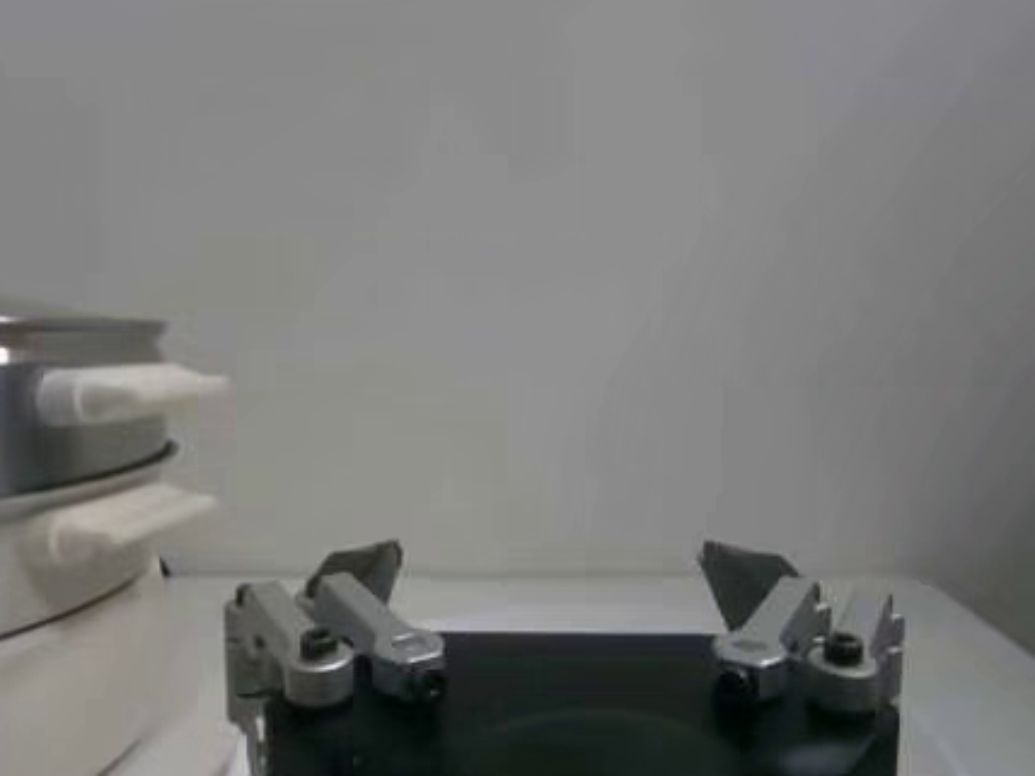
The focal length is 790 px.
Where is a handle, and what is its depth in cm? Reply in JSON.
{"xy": [85, 397], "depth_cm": 33.4}
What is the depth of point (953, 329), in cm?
64.2
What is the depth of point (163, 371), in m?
0.379
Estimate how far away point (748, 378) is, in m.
0.656
